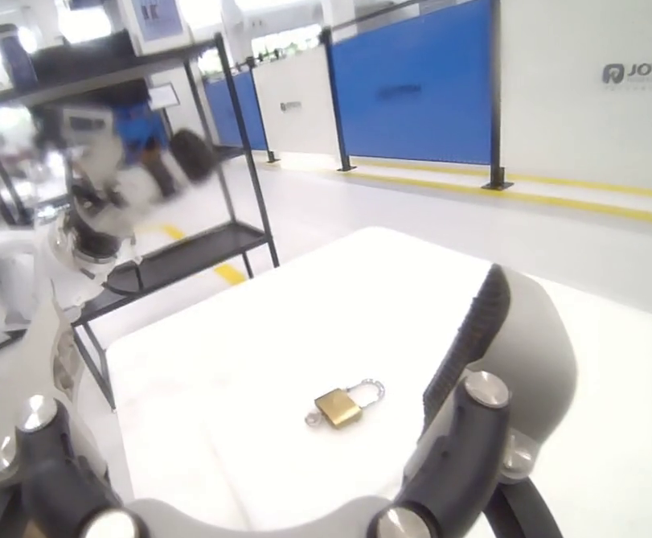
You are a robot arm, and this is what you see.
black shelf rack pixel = (207, 253)
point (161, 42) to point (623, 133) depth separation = 1.18m
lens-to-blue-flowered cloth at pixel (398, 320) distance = Not in this picture
